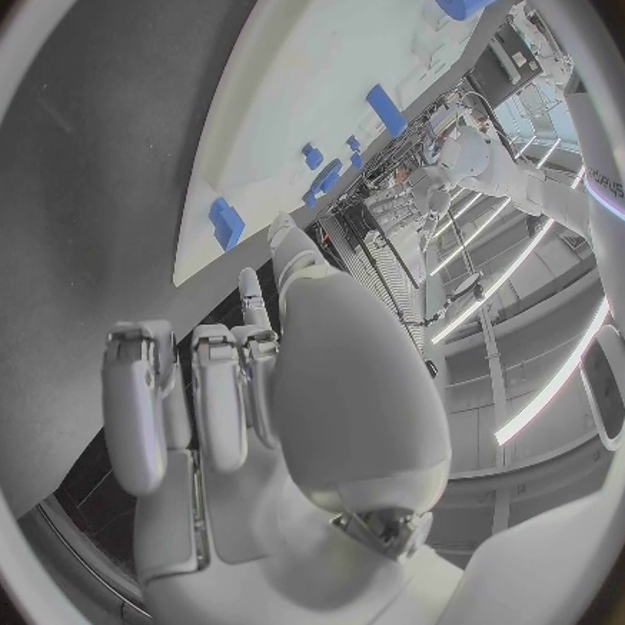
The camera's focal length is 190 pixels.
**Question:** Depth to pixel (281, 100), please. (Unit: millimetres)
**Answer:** 66mm.

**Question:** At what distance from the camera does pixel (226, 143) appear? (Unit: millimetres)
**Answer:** Estimated at 70mm.

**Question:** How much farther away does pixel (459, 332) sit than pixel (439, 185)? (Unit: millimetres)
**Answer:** Close to 2858mm.

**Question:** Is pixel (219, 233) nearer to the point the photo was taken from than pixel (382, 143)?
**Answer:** yes

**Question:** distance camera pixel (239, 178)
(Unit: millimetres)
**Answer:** That's 95mm.

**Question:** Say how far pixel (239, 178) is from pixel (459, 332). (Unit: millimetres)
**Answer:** I get 4298mm.

